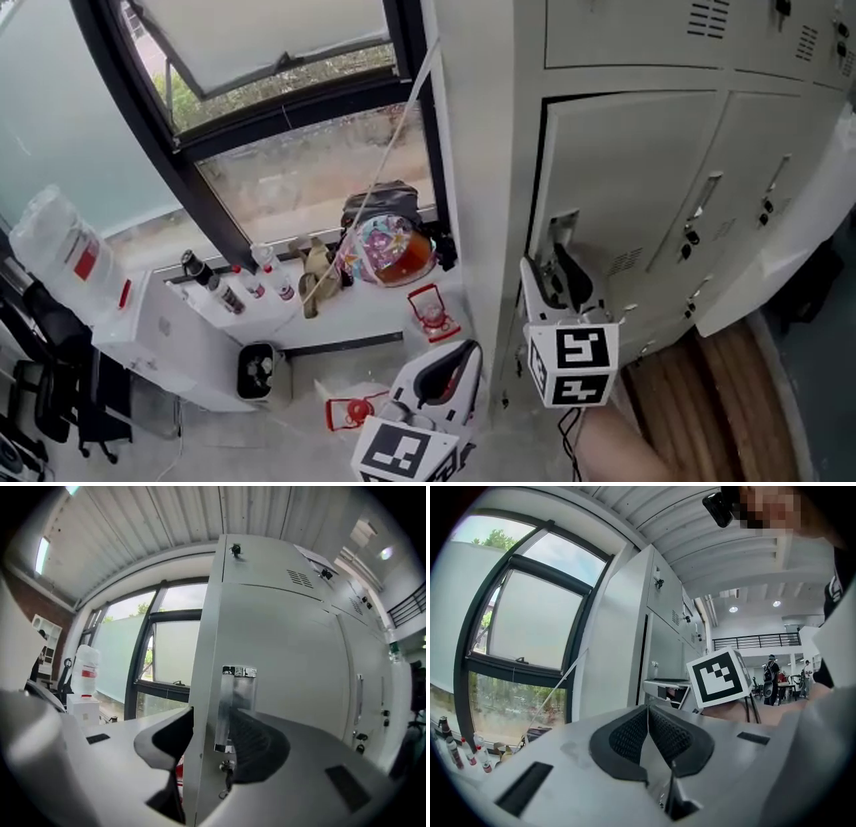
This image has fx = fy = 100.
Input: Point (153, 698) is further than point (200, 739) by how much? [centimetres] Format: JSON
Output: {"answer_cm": 90.8}
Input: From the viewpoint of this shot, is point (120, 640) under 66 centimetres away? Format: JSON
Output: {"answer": false}
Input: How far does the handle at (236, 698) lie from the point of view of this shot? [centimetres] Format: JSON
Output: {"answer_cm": 11.2}
